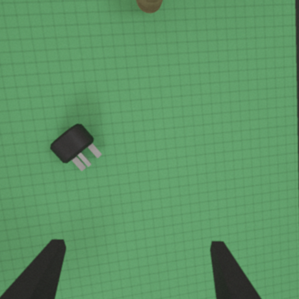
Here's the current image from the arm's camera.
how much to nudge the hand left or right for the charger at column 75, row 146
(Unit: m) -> 0.068 meters left
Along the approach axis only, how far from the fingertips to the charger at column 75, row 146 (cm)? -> 11.6 centimeters
